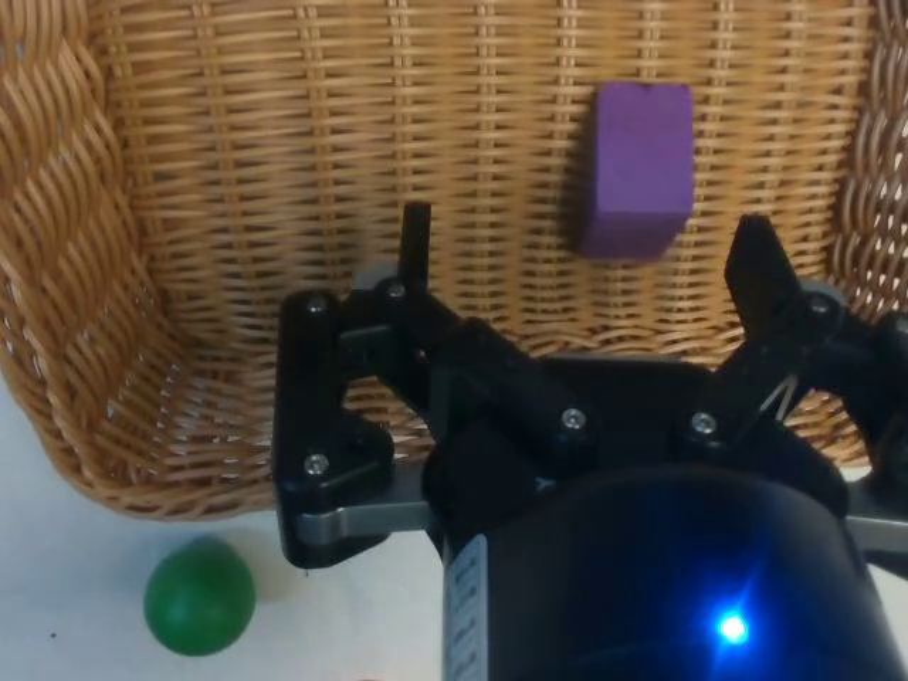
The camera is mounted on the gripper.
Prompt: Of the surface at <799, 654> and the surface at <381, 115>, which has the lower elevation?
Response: The surface at <381, 115>

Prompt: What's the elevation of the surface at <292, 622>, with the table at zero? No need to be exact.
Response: Approximately 0 in

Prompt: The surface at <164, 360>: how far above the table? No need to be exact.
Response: Approximately 1 in

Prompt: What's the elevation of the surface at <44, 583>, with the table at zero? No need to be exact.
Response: Approximately 0 in

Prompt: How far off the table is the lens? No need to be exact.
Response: Approximately 11 in

